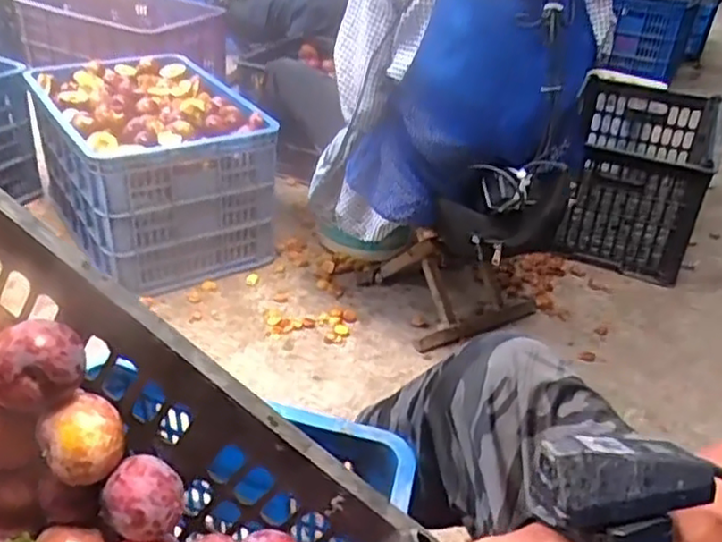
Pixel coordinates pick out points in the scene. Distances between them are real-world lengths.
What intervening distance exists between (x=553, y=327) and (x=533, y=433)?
947 mm

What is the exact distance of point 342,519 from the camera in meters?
0.484

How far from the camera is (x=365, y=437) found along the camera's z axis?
0.673 m

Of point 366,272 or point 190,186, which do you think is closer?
point 190,186

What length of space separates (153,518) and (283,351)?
31.50 inches

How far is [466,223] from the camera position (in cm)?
113.9

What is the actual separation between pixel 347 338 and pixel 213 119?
0.514 metres

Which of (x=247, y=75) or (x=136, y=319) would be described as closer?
(x=136, y=319)

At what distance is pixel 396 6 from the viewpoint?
3.269 ft

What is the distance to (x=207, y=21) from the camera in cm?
213.9

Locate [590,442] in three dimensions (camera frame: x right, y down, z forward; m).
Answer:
(0.096, 0.072, 0.289)

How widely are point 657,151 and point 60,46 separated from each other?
1.821 metres

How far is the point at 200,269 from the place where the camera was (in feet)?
4.691

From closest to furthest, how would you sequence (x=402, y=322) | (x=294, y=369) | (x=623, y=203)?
(x=294, y=369)
(x=402, y=322)
(x=623, y=203)

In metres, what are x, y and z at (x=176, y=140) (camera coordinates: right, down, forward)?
(-0.344, -0.242, 1.286)

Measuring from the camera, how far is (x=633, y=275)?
1.601 m

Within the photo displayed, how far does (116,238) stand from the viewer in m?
1.293

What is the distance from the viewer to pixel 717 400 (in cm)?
129.1

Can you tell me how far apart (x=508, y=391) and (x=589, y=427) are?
6.3cm

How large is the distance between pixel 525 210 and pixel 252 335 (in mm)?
557

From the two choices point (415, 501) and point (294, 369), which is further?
point (294, 369)

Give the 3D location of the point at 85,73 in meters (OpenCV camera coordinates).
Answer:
(-0.605, -0.432, 1.514)

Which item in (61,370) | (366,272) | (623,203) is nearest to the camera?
(61,370)
